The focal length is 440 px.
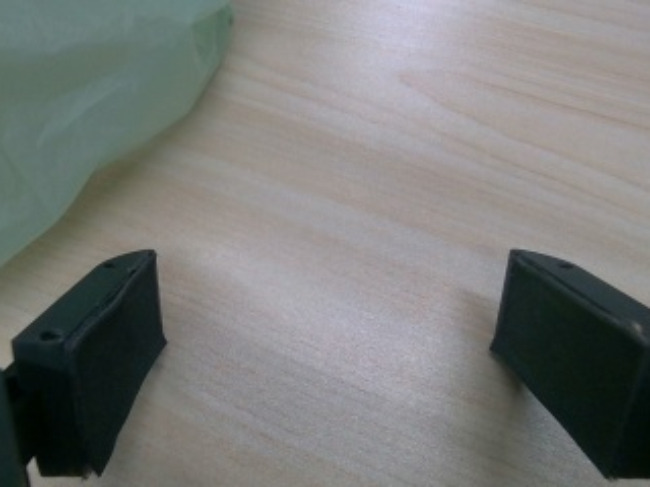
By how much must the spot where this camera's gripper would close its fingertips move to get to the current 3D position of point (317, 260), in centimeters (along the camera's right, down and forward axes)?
(-0.1, -0.2, 0.1)

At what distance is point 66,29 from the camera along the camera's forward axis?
13.8 cm

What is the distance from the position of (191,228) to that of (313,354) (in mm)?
46

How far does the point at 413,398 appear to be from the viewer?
0.329ft

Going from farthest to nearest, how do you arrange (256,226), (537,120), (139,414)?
(537,120), (256,226), (139,414)

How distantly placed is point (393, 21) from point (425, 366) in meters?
0.119

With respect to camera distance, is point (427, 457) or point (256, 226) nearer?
point (427, 457)

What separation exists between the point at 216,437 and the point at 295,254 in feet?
0.154

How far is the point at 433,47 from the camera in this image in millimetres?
152

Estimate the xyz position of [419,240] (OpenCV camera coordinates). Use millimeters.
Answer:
(24, -1, 118)

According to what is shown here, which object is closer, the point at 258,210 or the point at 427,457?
the point at 427,457

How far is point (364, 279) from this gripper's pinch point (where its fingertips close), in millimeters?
11

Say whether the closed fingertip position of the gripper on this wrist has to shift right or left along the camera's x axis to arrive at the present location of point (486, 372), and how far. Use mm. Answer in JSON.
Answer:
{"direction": "right", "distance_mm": 38}

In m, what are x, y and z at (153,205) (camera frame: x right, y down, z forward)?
(-0.047, -0.010, 0.118)

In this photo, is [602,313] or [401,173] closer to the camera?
[602,313]

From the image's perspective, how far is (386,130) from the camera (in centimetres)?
13.4

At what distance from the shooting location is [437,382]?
0.102 metres

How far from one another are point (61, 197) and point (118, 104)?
3.6 centimetres

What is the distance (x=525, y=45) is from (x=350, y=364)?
12.5 centimetres

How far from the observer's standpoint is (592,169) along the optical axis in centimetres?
13.2

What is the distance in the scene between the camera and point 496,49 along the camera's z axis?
15.3cm

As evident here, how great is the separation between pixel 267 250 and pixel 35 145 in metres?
0.078

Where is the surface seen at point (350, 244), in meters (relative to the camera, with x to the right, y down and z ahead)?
(0.006, 0.000, 0.117)

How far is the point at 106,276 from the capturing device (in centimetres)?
7.6

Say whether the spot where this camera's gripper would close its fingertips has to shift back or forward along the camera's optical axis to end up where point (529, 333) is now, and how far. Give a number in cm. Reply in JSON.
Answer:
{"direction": "back", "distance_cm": 3.0}

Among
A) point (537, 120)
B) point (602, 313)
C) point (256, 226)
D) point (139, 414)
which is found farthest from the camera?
point (537, 120)

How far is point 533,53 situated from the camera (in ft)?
0.501
